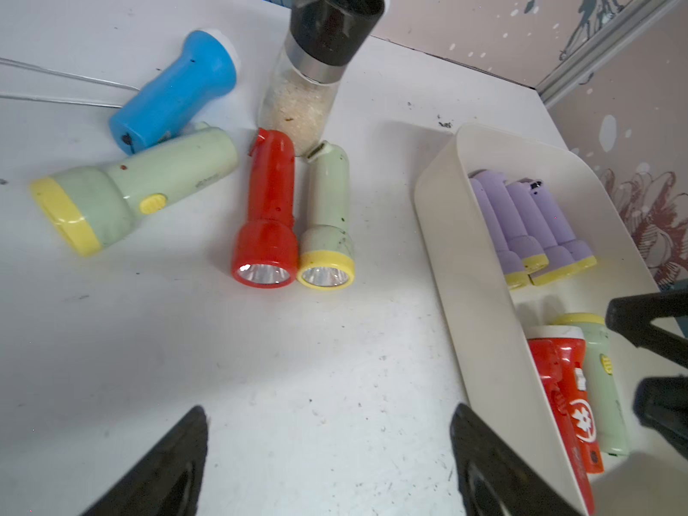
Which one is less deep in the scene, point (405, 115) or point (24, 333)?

point (24, 333)

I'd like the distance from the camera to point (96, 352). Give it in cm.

16.1

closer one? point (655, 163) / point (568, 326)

point (568, 326)

